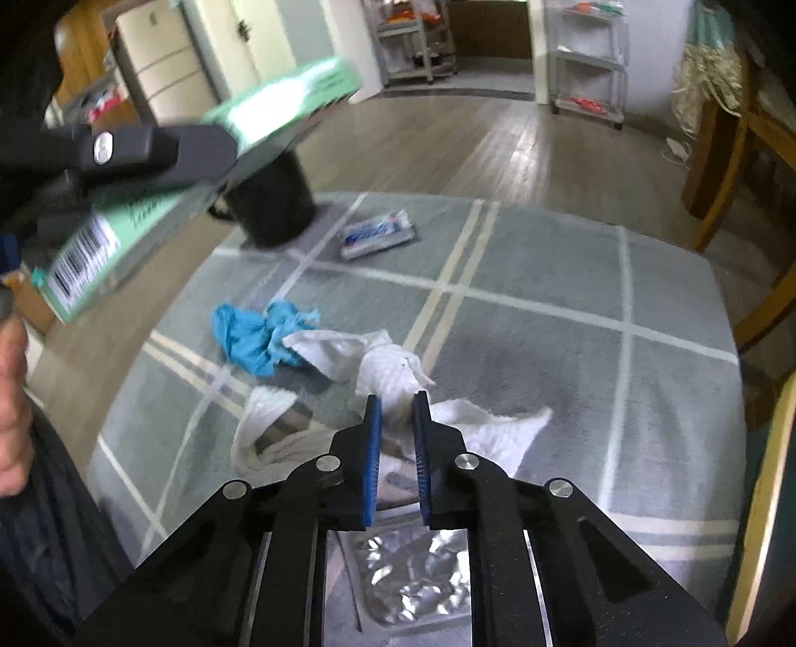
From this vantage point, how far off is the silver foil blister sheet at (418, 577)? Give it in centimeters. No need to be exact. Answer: 10 cm from the camera.
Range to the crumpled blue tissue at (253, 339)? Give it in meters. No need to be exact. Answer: It's roughly 0.17 m from the lens.
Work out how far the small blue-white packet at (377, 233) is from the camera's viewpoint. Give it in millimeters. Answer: 232 mm from the camera.
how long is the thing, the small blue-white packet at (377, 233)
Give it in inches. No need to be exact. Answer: Looks like 2 in.
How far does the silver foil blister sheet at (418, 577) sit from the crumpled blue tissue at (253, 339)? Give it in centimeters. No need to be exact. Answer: About 16 cm.
